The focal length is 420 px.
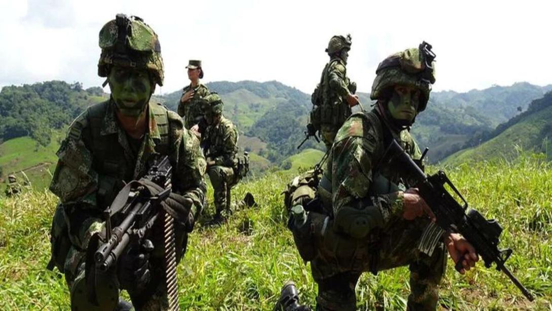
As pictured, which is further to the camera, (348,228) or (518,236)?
(518,236)

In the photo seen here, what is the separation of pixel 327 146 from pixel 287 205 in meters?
3.26

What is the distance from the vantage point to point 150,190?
2691 millimetres

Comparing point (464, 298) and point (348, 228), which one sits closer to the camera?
point (348, 228)

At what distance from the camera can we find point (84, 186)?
2811 millimetres

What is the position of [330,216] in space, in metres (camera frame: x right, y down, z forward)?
(0.43, 0.48, 3.31)

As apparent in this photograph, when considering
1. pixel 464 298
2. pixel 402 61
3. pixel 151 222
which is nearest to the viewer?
pixel 151 222

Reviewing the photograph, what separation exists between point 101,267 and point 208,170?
5985 millimetres

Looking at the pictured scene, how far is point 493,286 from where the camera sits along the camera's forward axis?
4.18m

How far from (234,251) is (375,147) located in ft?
10.3

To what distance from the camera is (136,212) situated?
8.32 feet

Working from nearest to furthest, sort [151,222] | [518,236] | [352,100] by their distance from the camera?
[151,222] → [518,236] → [352,100]

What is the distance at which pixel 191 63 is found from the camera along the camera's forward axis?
8.52m

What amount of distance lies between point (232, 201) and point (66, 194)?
6.13 meters

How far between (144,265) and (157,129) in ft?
3.38

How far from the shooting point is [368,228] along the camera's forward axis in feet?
9.57

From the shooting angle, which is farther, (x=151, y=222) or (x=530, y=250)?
(x=530, y=250)

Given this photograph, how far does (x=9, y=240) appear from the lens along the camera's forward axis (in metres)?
6.04

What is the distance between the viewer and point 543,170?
276 inches

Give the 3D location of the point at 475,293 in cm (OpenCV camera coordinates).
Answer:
(201, 139, 423)

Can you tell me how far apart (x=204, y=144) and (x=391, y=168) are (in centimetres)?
557

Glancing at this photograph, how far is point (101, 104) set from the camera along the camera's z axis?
3.04 m

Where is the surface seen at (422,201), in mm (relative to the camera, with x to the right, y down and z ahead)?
(1058, 331, 3035)
